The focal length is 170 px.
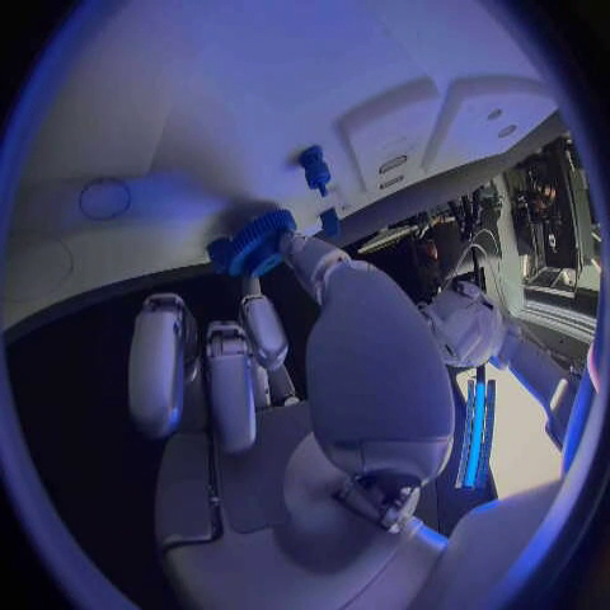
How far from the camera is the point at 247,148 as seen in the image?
63 millimetres

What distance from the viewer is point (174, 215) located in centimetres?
7.8

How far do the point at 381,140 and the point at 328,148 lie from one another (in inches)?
1.28

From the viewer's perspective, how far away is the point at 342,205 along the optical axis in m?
0.185

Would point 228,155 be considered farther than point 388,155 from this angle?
No

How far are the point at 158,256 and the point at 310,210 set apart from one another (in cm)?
14.6

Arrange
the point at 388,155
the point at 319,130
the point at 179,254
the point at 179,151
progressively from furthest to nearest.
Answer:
the point at 179,254 > the point at 388,155 > the point at 319,130 > the point at 179,151

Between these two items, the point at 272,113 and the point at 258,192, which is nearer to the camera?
the point at 272,113

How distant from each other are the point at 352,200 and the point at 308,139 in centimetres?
12.5

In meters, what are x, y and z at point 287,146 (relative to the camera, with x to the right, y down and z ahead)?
(-0.006, -0.064, 0.073)

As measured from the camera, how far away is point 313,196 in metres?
0.139

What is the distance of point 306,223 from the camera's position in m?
0.205

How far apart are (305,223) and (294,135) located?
0.138 m

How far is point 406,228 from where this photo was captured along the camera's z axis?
4.209 ft

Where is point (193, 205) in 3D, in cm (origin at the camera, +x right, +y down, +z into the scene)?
(-6.1, -4.6, 8.1)

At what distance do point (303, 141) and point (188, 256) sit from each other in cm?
12.6

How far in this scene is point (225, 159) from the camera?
6.4 centimetres

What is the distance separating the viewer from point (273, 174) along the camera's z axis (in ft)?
0.299

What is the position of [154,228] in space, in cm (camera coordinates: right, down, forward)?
(-8.7, -3.7, 7.6)

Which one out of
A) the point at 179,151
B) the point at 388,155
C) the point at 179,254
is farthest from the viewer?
the point at 179,254

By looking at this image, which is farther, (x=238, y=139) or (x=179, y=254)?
(x=179, y=254)

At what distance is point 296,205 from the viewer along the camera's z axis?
0.144 meters

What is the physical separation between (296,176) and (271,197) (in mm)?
24
